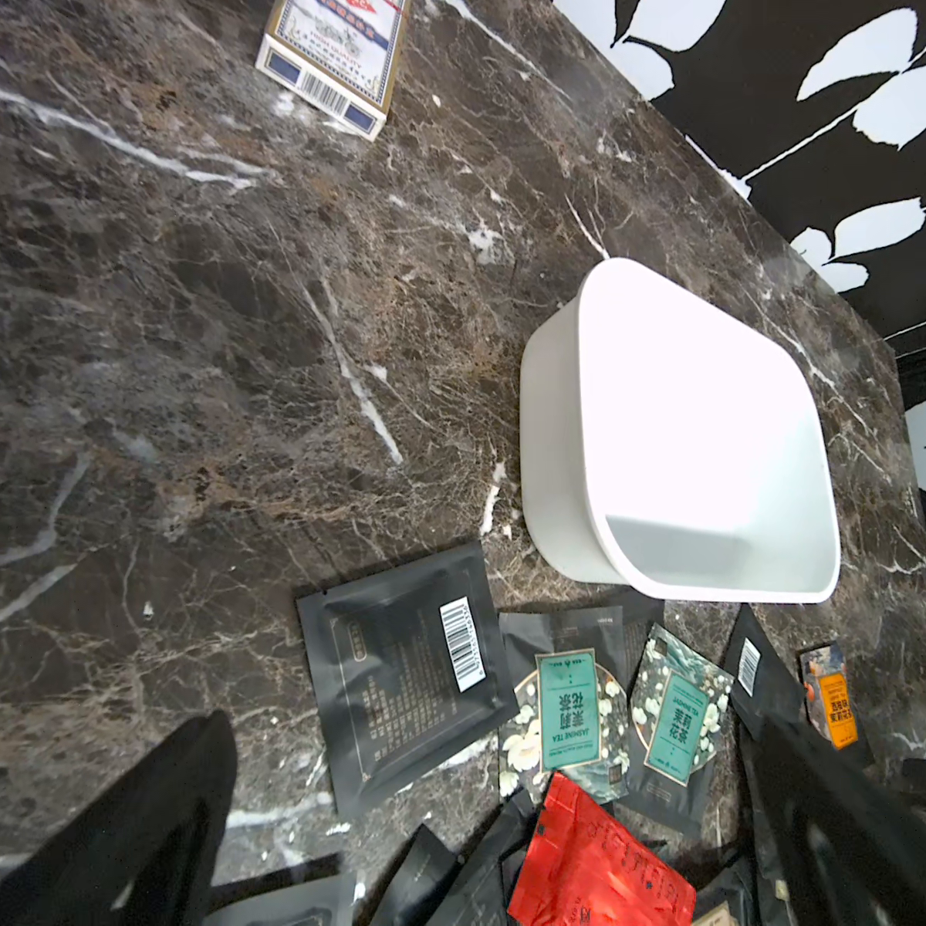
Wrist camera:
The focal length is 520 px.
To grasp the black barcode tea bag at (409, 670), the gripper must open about 8.6 centimetres.
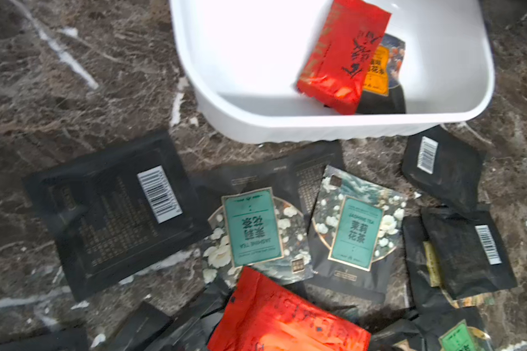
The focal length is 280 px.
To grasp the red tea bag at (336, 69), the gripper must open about 4.8 centimetres.
